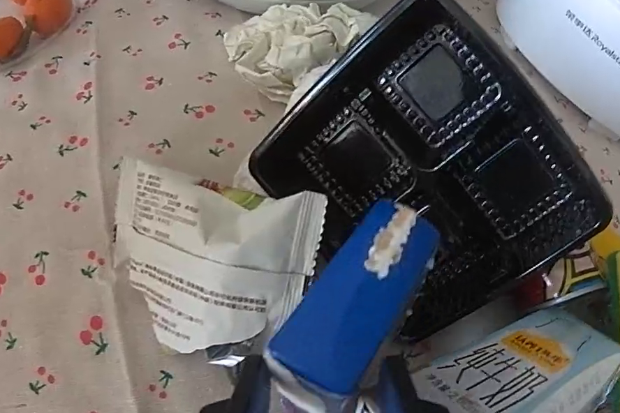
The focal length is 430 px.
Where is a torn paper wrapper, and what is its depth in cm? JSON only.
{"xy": [219, 261], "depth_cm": 15.9}
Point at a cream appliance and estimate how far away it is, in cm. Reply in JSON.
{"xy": [603, 3], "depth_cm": 22.5}
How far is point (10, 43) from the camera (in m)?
0.204
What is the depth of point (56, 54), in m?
0.227
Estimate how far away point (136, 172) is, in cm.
18.0
